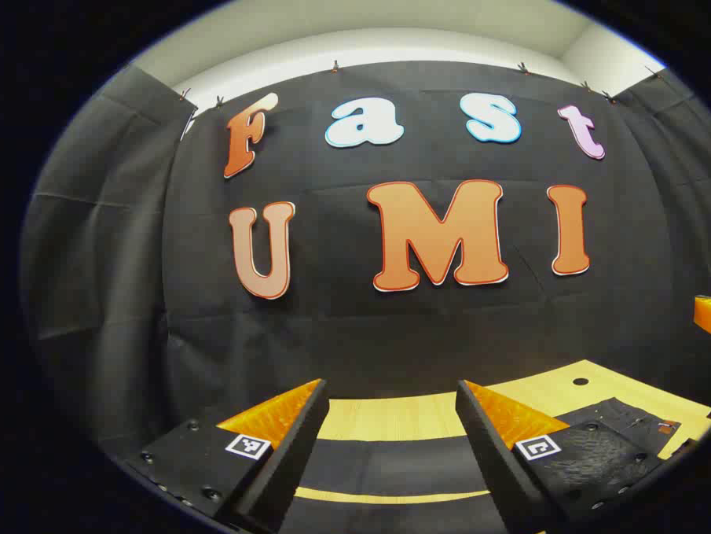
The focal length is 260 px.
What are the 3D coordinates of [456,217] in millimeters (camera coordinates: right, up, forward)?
(264, 153, 620)

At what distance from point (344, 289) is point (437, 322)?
0.907 ft

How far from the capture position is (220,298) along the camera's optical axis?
2.450 ft

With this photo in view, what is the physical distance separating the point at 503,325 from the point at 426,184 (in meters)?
0.51

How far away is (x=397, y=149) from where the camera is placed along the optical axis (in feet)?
2.22

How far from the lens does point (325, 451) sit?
41.3 centimetres

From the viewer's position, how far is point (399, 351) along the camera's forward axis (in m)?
0.66

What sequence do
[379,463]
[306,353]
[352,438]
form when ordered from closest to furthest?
[379,463]
[352,438]
[306,353]

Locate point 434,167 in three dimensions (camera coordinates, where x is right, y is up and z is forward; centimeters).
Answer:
(21.5, 32.9, 64.6)

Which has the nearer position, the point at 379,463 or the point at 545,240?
the point at 379,463

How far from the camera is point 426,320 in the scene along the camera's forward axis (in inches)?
25.65

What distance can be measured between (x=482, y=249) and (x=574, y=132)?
0.65 meters

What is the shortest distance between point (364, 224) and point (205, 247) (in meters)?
0.55

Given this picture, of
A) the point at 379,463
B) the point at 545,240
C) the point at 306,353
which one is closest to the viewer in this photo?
the point at 379,463

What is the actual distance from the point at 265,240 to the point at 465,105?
2.675 ft

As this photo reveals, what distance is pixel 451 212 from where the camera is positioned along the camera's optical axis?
62.4cm

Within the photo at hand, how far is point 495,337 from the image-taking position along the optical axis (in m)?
0.61

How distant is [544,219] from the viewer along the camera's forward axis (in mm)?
549

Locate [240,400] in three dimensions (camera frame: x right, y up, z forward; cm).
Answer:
(-43.1, -51.9, 70.7)

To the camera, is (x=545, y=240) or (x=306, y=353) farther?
(x=306, y=353)

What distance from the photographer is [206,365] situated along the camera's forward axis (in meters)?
0.70

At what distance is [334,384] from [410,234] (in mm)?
549
